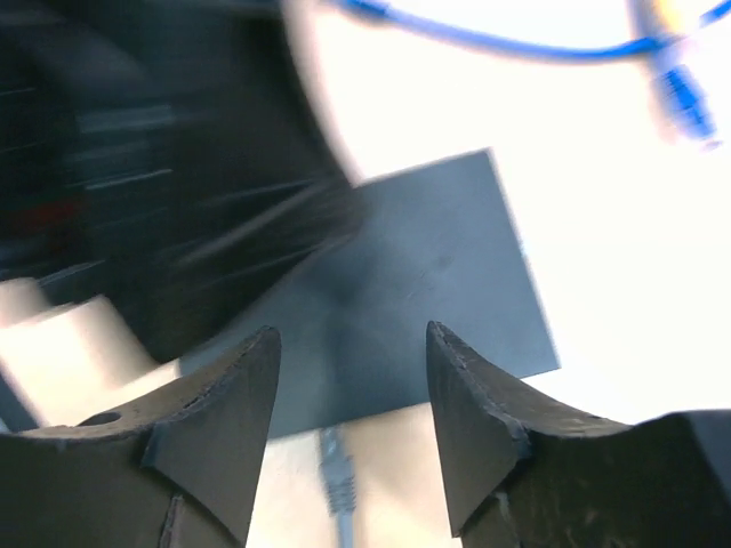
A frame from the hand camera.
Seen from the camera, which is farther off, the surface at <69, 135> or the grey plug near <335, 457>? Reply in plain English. The grey plug near <335, 457>.
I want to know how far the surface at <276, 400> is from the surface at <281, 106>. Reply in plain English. My estimate is 12.9 centimeters.
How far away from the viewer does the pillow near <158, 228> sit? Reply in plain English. The camera can't see the pillow from here.
